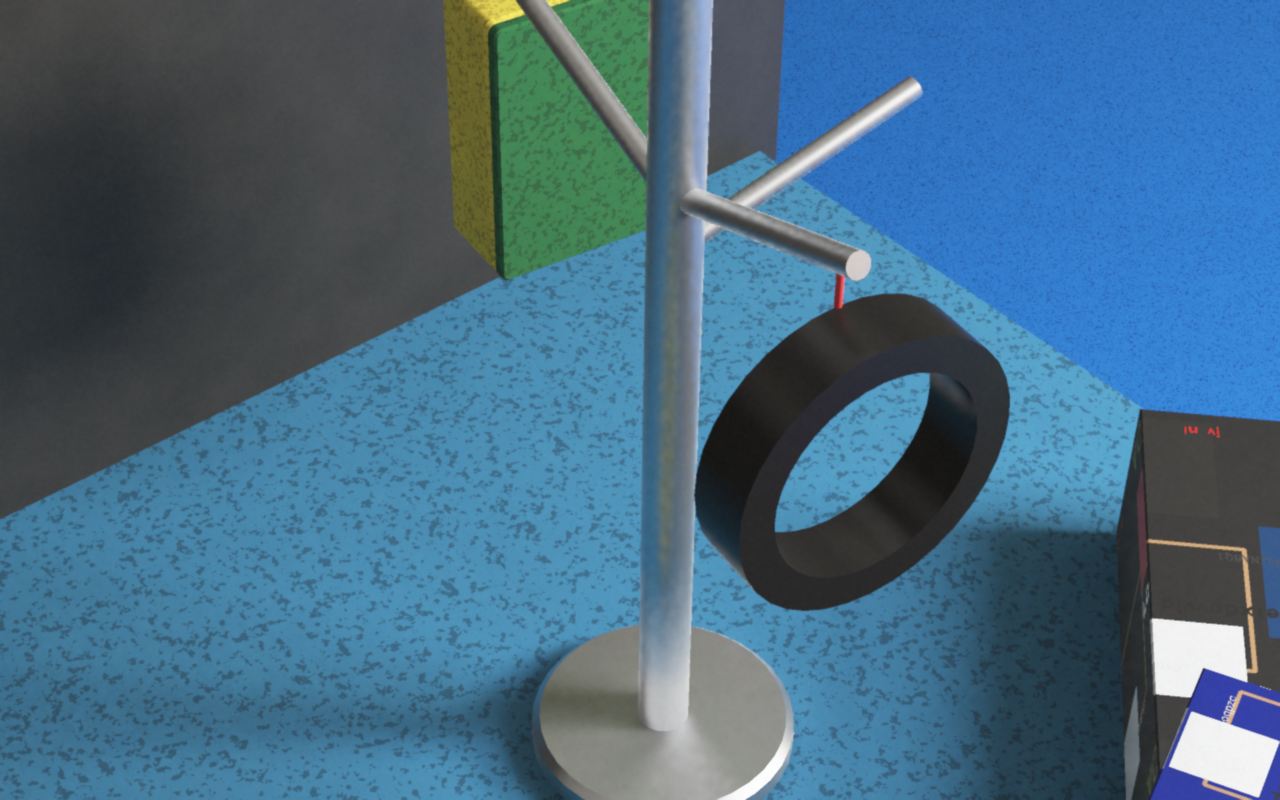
In camera coordinates, the spot at x=1156, y=551 has a depth of 0.94 m.
The spot at x=1156, y=551 lies at a distance from the spot at x=1257, y=509 of about 0.05 m.
Comparing the spot at x=511, y=528 and the spot at x=579, y=6, the smaller distance from the camera belongs to the spot at x=579, y=6.
From where the picture was taken, the spot at x=641, y=13 is about 0.89 m away.
Taking depth into account, the spot at x=511, y=528 and the spot at x=641, y=13 are 0.26 m apart.
The distance between the lens and the spot at x=253, y=307 is 1.08 m.
By my estimate, the spot at x=434, y=61 is 1.08 m from the camera.
